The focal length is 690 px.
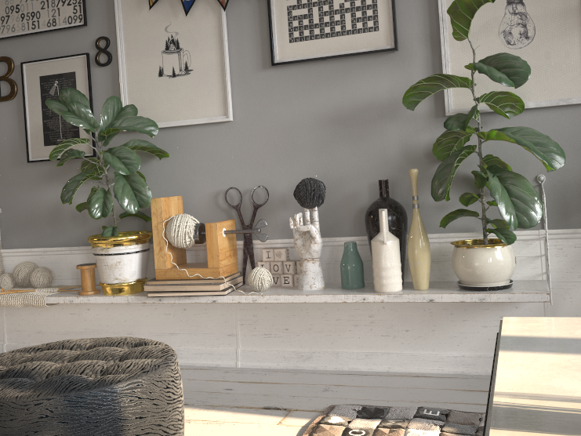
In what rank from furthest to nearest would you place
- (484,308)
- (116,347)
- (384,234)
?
1. (484,308)
2. (384,234)
3. (116,347)

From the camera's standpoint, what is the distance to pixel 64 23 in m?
3.48

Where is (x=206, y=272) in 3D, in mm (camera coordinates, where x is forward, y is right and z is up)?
(3068, -370, -239)

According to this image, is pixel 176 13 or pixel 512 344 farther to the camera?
pixel 176 13

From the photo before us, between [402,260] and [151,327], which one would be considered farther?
[151,327]

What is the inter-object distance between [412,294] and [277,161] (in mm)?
897

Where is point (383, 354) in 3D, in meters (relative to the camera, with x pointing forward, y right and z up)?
(3.10, 0.41, -0.60)

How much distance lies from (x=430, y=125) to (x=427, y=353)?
38.8 inches

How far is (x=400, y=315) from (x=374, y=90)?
3.26 feet

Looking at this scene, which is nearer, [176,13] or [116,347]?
[116,347]

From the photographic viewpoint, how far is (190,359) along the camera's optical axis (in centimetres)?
340

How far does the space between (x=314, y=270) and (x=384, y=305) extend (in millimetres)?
366

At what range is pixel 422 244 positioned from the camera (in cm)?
278

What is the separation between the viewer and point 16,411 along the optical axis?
188 centimetres

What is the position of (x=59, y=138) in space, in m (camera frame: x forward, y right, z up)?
(3.54, -1.19, 0.41)

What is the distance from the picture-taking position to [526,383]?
1.19m

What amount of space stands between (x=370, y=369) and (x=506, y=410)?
208 cm

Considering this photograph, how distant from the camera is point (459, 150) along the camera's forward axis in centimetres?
273

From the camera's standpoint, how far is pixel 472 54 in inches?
113

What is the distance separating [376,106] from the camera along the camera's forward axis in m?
3.04

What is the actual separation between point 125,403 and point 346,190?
148 centimetres

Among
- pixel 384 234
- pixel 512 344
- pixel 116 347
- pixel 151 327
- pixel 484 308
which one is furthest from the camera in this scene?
pixel 151 327

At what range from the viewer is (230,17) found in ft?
10.6
